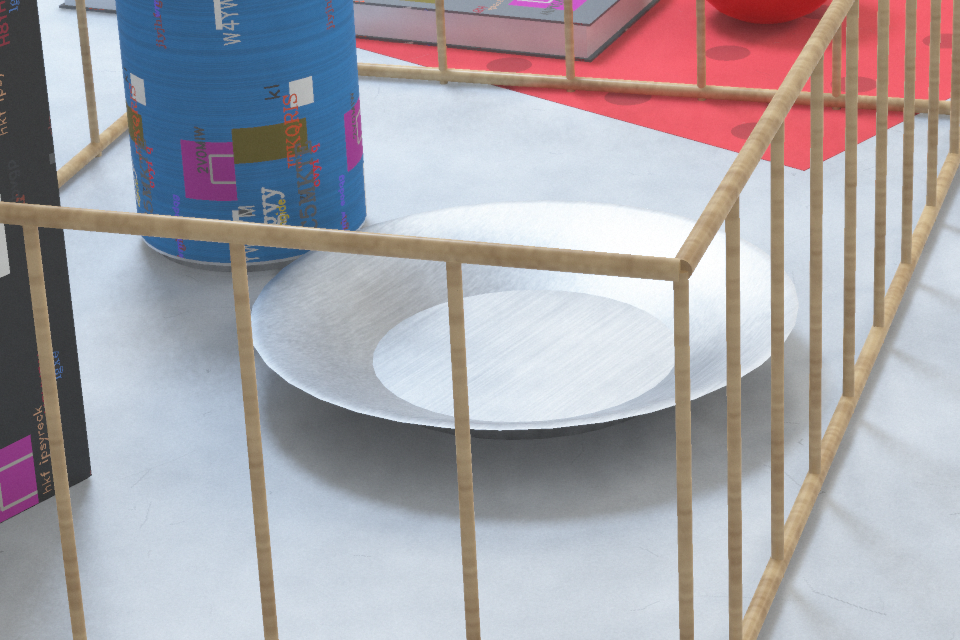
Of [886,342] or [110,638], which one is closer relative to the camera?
[110,638]

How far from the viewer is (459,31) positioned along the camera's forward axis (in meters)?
1.073

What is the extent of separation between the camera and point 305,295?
2.744 feet

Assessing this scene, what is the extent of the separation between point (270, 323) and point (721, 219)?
9.65 inches

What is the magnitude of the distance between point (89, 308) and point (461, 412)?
0.967 ft

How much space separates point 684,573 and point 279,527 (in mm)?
168

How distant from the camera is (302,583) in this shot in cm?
71.4

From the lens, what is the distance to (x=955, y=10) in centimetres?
92.1

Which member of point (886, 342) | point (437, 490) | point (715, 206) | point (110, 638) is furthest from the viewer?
point (886, 342)

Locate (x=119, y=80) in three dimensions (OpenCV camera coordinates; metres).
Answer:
(-0.135, -0.090, 1.060)

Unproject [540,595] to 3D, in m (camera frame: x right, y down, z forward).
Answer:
(0.015, 0.068, 0.703)

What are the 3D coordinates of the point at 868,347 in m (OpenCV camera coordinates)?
(0.111, 0.008, 0.810)

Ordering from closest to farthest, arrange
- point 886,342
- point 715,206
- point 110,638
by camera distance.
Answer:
1. point 715,206
2. point 110,638
3. point 886,342

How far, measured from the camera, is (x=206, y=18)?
854mm

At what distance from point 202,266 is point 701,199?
0.544ft

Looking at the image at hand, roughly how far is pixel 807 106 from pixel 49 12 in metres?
0.322

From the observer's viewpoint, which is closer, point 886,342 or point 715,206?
point 715,206

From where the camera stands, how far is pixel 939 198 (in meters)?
0.909

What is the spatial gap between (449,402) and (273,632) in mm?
163

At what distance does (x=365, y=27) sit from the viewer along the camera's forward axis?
1.089 meters

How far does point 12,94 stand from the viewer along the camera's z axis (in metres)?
0.715

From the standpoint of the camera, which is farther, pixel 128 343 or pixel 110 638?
pixel 128 343

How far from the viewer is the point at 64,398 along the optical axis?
755 mm
